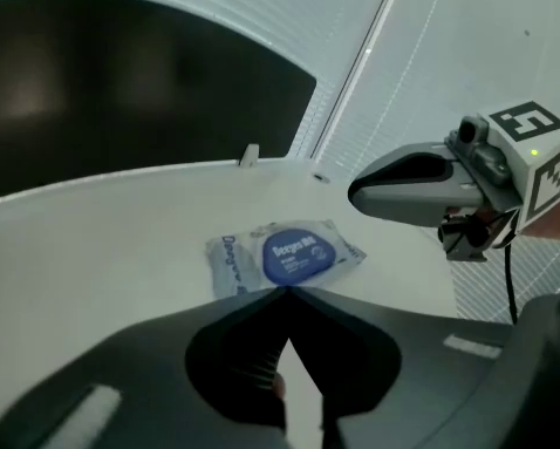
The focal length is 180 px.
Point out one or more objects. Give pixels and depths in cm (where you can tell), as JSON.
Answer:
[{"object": "wet wipes pack", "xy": [286, 258], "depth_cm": 22.0}, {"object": "desk", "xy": [89, 258]}]

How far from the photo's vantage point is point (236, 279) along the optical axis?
19.1cm

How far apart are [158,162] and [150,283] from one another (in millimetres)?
208

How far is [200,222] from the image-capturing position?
0.244 metres

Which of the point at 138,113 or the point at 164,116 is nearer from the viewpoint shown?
the point at 138,113

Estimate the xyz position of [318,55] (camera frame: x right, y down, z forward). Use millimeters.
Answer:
(95, -438, 333)

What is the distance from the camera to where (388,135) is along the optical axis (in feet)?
1.649

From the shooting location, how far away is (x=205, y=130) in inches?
11.11

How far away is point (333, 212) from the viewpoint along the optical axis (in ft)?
1.315

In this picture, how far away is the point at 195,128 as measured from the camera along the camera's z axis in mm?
264

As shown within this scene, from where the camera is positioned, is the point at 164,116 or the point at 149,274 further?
the point at 164,116

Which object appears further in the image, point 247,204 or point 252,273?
point 247,204

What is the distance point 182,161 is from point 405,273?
19.76 inches

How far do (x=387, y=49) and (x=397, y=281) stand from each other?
2.361 ft

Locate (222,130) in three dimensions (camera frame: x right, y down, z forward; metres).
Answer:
(-0.115, -0.179, 0.305)

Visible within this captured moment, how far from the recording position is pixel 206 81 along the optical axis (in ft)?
0.705

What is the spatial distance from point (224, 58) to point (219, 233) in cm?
27.4

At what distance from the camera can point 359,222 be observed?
0.413m
